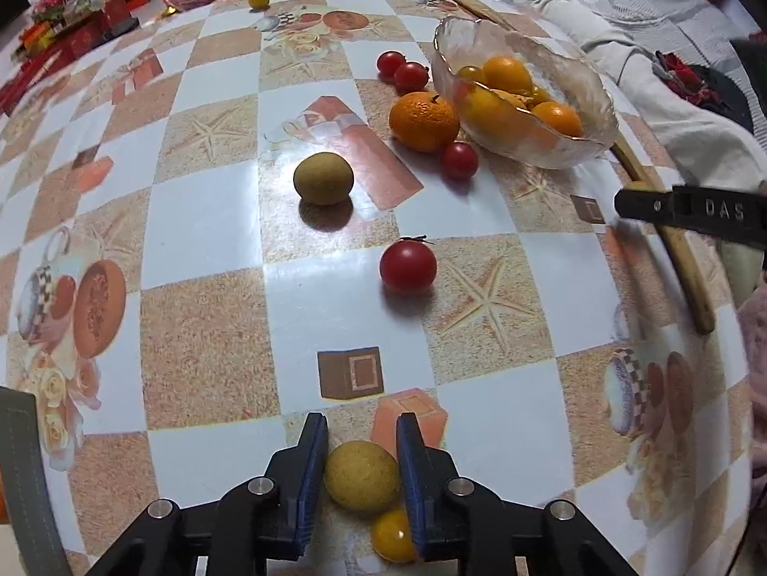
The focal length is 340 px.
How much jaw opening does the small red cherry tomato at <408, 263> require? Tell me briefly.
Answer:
Maybe 2.3 centimeters.
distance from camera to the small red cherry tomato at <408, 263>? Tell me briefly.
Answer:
Maybe 12.8 centimeters.
